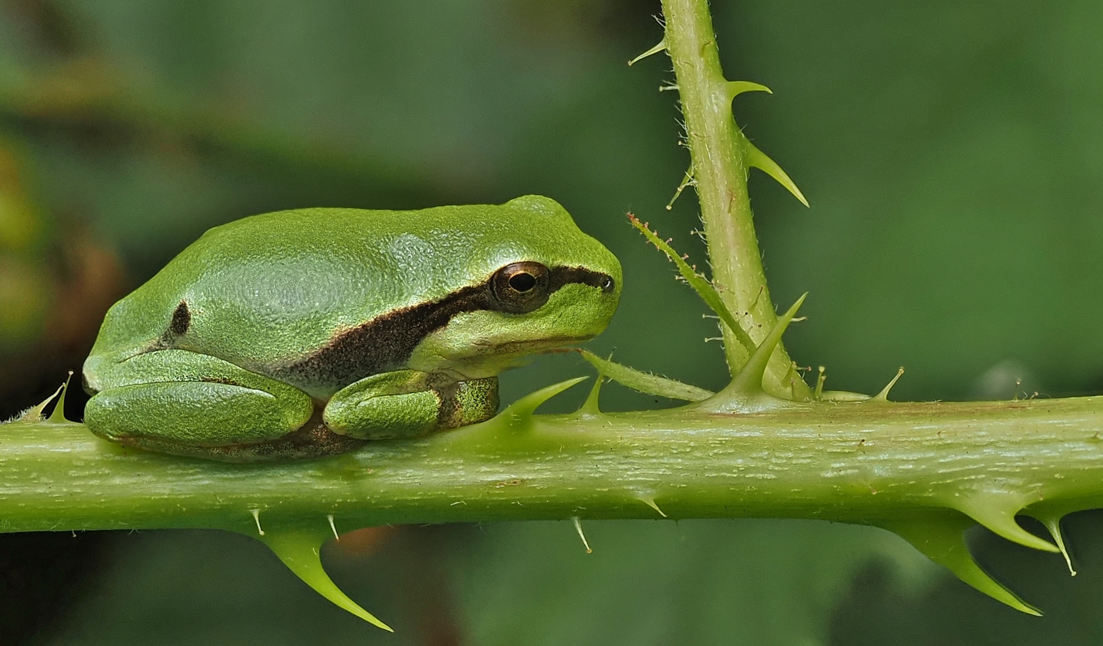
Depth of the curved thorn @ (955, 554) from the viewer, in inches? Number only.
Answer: 3.0
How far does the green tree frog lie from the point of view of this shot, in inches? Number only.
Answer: 3.4
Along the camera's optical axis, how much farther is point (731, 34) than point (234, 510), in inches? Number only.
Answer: 1.7
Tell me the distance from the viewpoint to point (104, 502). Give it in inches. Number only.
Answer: 3.1
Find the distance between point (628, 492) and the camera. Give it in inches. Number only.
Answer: 3.1
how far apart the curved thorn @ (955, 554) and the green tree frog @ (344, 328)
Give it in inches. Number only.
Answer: 1.7
